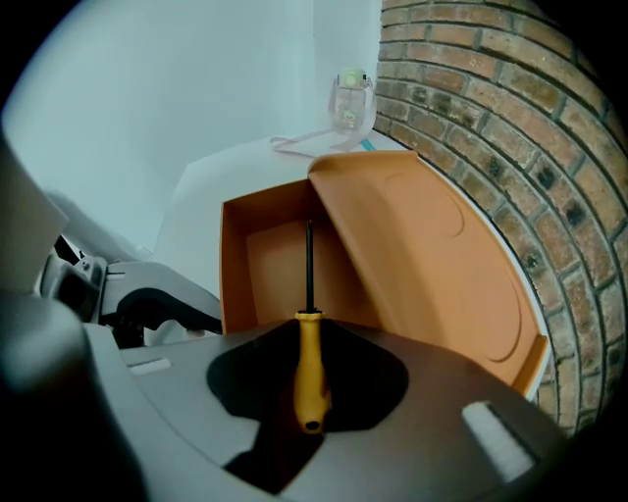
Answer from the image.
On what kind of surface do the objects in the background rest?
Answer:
A plain white surface.
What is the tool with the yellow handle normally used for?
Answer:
It is normally used for tightening or loosening screws.
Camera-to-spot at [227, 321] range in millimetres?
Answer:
79
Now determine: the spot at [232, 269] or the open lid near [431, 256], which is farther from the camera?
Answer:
spot at [232, 269]
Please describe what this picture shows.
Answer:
A wrist-mounted or hand-held gripper camera views a yellow-handled screwdriver in front of an open orange-brown box on a white surface, with a clear bottle and a brick-patterned wall behind.
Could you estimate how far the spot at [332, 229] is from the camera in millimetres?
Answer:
172
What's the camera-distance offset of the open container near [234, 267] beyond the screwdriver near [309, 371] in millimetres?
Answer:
23
